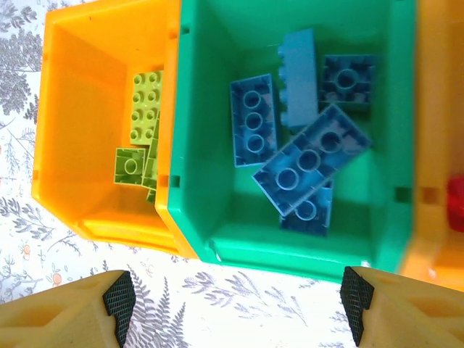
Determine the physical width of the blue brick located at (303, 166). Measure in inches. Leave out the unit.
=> 1.2
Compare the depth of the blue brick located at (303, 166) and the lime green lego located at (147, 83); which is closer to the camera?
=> blue brick
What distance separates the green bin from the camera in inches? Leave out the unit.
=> 8.5
